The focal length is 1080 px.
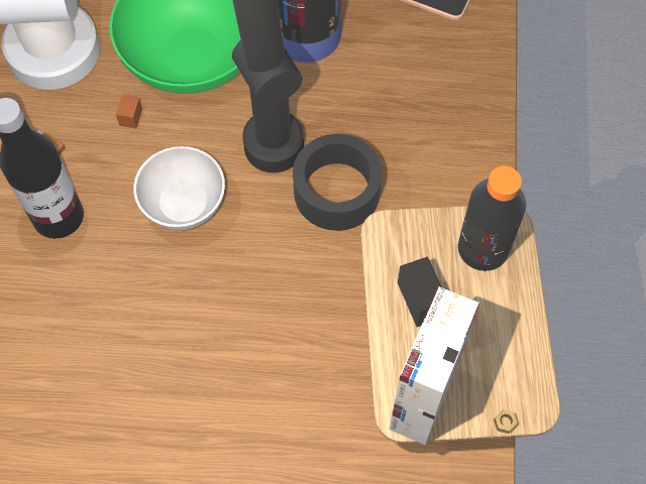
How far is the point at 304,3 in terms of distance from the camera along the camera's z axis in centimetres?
124.2

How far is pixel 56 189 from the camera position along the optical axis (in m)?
1.161

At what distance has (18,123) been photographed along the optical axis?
1058 mm

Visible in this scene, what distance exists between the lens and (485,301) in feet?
3.598

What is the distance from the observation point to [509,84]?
4.387ft

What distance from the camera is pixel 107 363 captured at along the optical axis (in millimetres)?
1187

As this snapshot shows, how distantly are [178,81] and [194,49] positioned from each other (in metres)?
0.051

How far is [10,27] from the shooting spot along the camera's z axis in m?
1.331

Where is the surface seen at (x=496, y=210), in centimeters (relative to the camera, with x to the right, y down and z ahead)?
(16.2, -3.0, 100.4)

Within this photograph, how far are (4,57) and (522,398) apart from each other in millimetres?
769

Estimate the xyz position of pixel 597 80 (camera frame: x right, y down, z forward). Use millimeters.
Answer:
(617, -365, 2412)

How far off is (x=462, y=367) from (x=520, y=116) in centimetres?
139.8

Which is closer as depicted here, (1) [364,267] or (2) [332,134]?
(1) [364,267]

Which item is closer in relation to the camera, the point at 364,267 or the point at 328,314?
the point at 364,267

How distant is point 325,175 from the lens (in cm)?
128.4

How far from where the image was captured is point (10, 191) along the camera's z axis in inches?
50.24

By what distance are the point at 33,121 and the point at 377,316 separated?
514 mm

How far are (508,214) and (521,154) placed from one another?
136.0 centimetres

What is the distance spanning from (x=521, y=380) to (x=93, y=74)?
0.657m

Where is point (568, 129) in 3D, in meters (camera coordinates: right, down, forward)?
(0.541, -0.248, 2.359)
